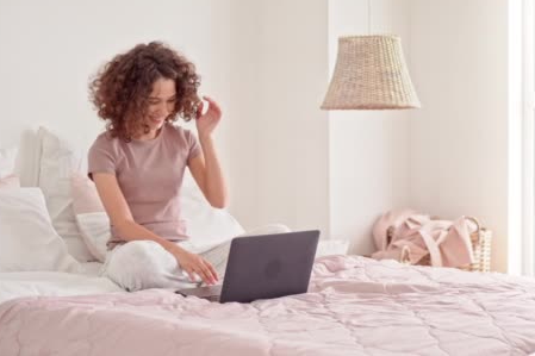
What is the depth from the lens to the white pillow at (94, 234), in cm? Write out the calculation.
Opposite edges: (90, 212), (102, 262)
Real size across the line of sight ≈ 16.7 cm
Size in pixels = √((102 - 90)² + (262 - 212)²) = 51 px
Focal length ≈ 940 px
Distance from the camera = focal length · real size / size in pixels = 940 · 16.7 / 51 = 307.8 cm
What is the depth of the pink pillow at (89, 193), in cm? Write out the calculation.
Opposite edges: (76, 172), (76, 215)
Real size across the line of sight ≈ 14.5 cm
Size in pixels = 215 - 172 = 43 px
Distance from the camera = focal length · real size / size in pixels = 940 · 14.5 / 43 = 317.0 cm
